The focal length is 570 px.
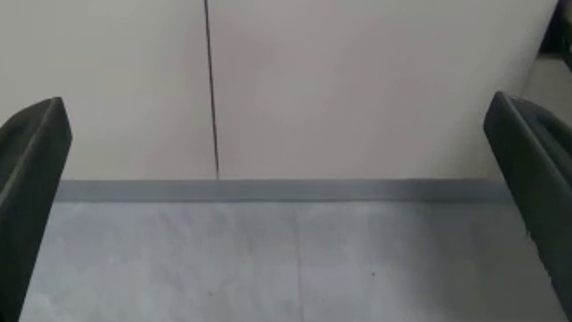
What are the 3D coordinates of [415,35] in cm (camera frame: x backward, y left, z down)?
(-71.8, -16.0, -15.9)

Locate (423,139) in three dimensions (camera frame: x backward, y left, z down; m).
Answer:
(-0.859, -0.202, -0.033)

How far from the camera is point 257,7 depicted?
2.204ft

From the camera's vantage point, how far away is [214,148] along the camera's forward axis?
2.767 ft

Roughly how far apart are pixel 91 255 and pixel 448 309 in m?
0.570

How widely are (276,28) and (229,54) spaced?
71 mm

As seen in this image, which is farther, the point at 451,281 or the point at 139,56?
the point at 451,281

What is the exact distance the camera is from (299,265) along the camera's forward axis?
0.922 m

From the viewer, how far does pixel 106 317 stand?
838 mm

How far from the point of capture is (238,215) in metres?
0.983

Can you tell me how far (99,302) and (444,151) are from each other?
57.7 centimetres

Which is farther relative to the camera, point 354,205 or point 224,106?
point 354,205

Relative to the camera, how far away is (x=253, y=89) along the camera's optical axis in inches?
30.09

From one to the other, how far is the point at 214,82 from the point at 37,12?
23.8cm

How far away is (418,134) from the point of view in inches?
33.41

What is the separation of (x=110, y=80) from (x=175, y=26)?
126mm

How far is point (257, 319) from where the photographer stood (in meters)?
0.853

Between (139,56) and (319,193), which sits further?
(319,193)

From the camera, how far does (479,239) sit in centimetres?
97.0

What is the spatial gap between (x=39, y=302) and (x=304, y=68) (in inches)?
21.06

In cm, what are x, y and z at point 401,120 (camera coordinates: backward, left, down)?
(-82.6, -16.3, -6.0)
